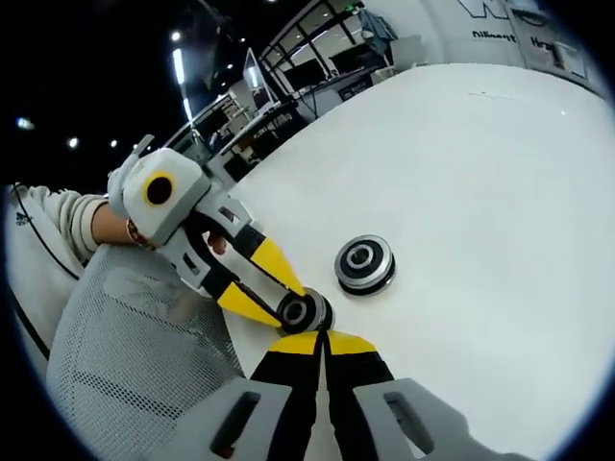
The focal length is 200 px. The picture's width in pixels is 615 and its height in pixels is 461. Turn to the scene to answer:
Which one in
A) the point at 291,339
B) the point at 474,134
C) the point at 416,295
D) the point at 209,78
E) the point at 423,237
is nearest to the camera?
the point at 291,339

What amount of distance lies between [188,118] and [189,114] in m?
0.126

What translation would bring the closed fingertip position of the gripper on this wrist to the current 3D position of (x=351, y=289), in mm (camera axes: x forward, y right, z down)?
(8, 20, -26)

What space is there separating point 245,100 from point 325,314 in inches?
215.00

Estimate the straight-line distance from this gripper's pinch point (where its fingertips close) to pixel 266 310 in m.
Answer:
0.040

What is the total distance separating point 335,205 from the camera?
22.4cm

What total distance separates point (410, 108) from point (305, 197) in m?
0.289

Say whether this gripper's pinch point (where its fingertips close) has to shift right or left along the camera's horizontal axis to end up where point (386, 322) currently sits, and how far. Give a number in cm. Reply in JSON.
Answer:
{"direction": "right", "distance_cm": 4.0}

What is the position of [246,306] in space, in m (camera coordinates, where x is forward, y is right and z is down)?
(0.129, -0.048, 0.048)

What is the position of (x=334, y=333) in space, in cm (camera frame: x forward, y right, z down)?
(10.3, 1.0, 5.3)

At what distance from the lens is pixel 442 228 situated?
134mm

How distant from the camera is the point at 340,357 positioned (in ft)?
0.247

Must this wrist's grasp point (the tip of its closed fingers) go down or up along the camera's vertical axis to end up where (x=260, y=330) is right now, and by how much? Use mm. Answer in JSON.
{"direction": "down", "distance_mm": 21}

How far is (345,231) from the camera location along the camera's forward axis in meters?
0.188

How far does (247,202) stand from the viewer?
388mm

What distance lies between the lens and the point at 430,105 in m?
0.285

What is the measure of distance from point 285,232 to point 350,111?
434 mm

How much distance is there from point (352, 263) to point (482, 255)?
93mm

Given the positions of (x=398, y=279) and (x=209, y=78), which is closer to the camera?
(x=398, y=279)

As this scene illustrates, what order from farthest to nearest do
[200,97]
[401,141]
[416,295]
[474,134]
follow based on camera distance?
[200,97] > [401,141] > [474,134] > [416,295]

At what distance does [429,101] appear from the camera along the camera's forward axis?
0.991ft

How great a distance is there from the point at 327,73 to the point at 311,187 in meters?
2.909

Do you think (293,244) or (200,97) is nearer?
(293,244)

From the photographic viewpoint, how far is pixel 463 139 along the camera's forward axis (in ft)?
0.592

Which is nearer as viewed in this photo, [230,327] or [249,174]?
[230,327]

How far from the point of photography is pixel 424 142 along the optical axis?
0.710 ft

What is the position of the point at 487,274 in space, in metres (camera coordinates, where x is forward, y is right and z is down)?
(0.094, 0.108, 0.024)
